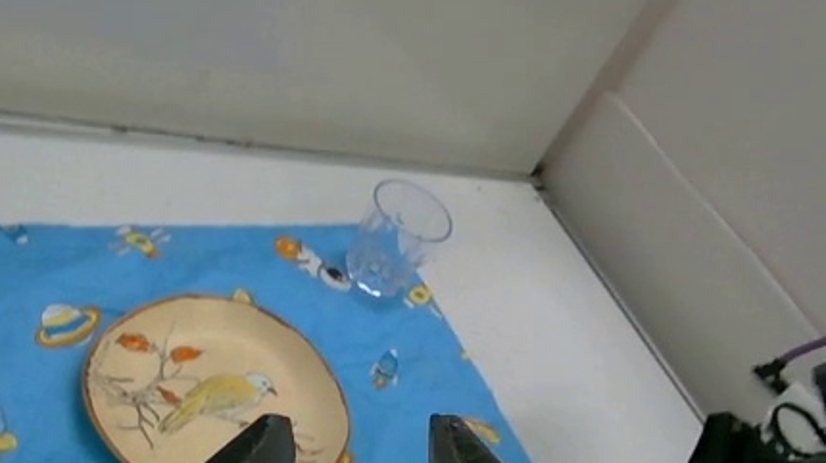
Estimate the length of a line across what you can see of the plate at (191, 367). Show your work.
Physical size ≈ 20.0 cm
Edges: (82, 383), (347, 404)
Apparent size = √((347 − 82)² + (404 − 383)²) = 266 px
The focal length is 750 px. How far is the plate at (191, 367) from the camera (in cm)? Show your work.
Depth = focal length × physical size ÷ apparent size = 750 × 20.0 ÷ 266 = 56.4 cm
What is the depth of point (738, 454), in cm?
52.6
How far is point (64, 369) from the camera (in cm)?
52.5
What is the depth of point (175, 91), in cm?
74.7
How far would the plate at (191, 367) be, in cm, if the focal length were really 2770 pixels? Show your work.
Depth = focal length × physical size ÷ apparent size = 2770 × 20.0 ÷ 266 = 208.3 cm
